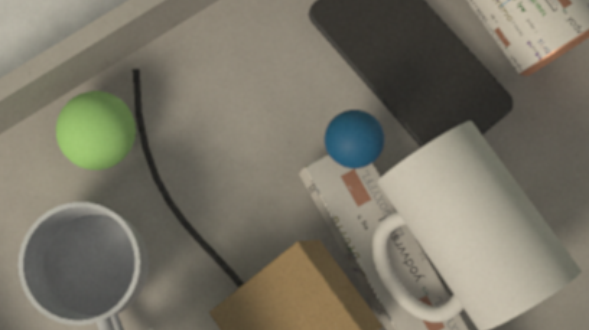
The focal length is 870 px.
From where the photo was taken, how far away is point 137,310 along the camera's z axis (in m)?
0.624

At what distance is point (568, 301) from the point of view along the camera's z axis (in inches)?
25.66

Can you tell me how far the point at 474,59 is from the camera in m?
0.660

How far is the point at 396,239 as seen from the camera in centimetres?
60.7

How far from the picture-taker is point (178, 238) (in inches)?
24.92

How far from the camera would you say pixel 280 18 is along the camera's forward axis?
66.1cm

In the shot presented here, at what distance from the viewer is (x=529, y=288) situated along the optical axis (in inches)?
21.04

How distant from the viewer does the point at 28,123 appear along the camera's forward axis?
0.634 metres
